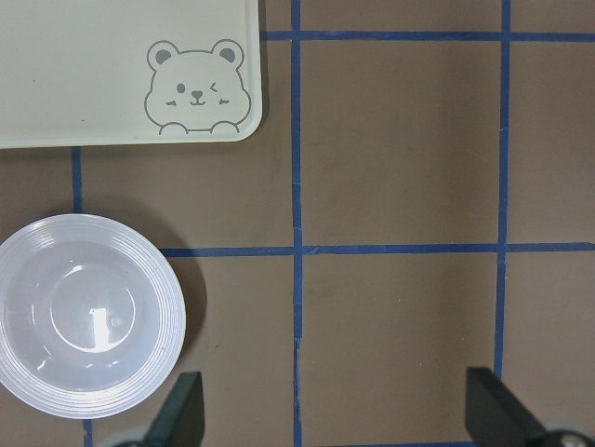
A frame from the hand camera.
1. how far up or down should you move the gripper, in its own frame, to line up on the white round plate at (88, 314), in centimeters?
down 8.0 cm
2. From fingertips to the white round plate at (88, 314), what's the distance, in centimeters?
around 41.2 cm
